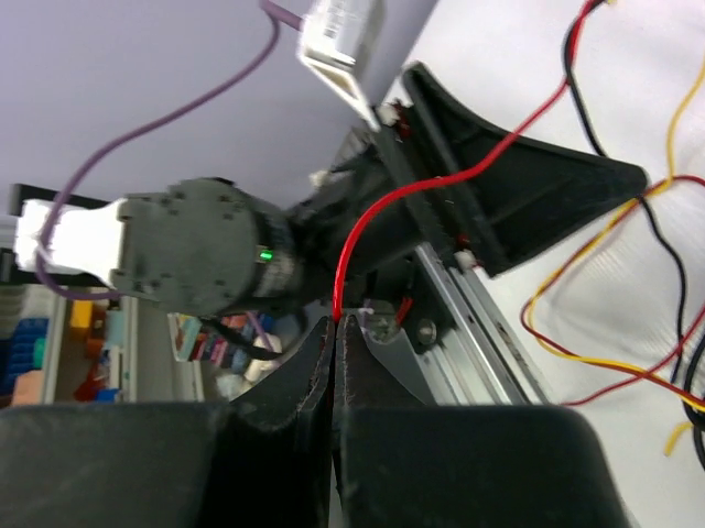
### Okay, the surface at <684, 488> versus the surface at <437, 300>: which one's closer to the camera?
the surface at <684, 488>

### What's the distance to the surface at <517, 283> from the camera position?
41.7 cm

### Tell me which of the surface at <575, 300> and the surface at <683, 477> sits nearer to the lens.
the surface at <683, 477>

